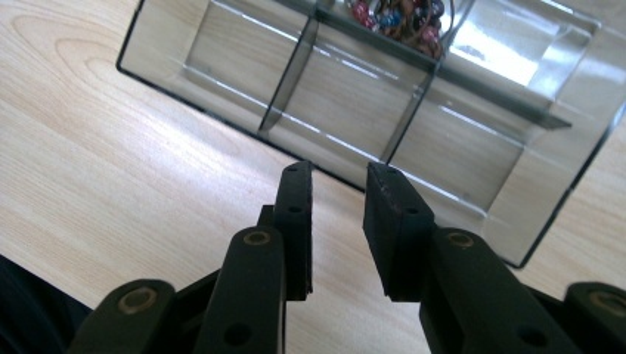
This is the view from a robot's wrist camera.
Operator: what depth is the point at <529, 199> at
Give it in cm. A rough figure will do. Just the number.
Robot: 16
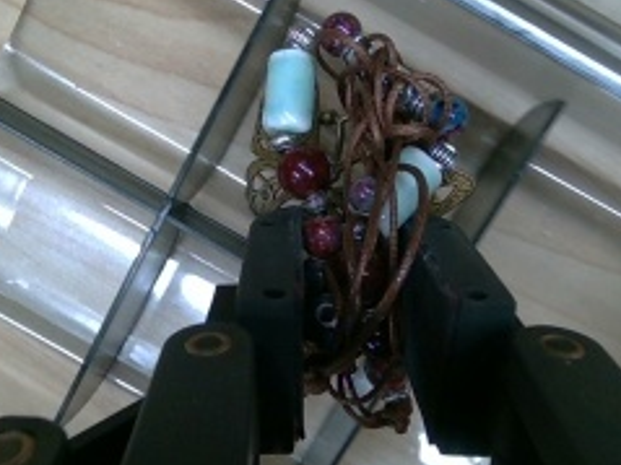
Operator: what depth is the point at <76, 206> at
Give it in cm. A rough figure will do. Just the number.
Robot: 15
